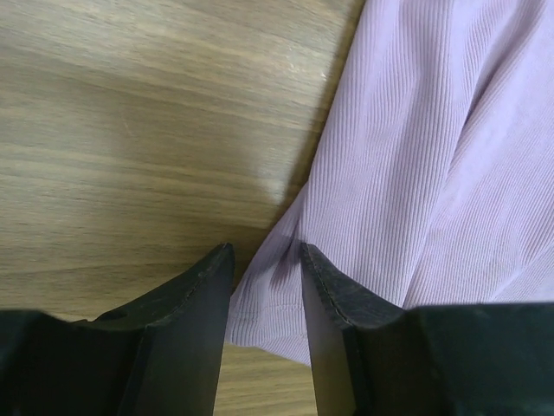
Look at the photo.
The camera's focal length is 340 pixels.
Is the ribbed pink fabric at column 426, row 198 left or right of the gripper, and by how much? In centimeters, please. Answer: right: 7.3
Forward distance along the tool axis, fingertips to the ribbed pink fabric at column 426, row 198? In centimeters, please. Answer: 2.0
